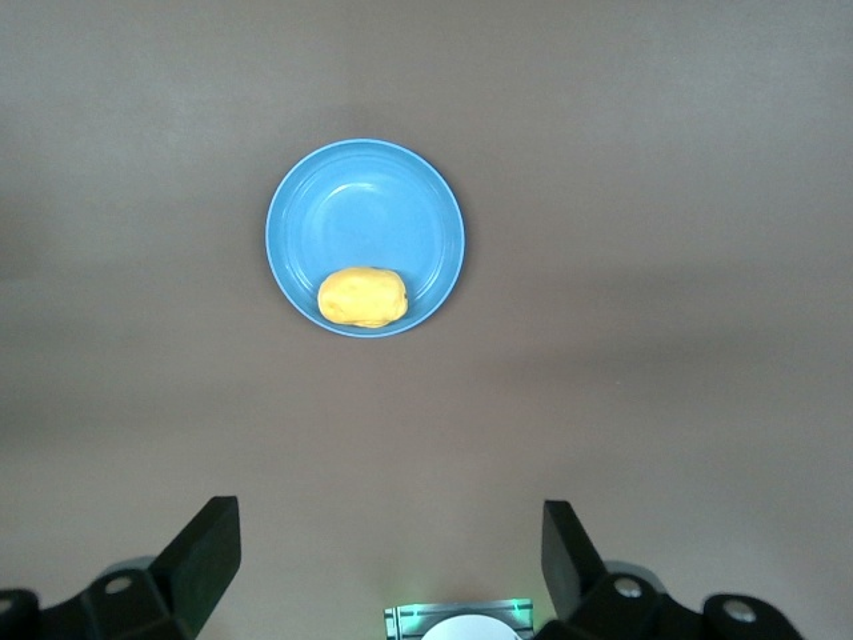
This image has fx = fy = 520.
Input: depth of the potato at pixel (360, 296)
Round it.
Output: The potato at pixel (360, 296) sits about 50 centimetres away.
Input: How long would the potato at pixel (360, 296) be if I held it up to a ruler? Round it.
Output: I'd guess 9 centimetres.
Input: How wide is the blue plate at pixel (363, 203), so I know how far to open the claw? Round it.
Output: Roughly 20 centimetres.
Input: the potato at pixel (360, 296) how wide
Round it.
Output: roughly 6 centimetres
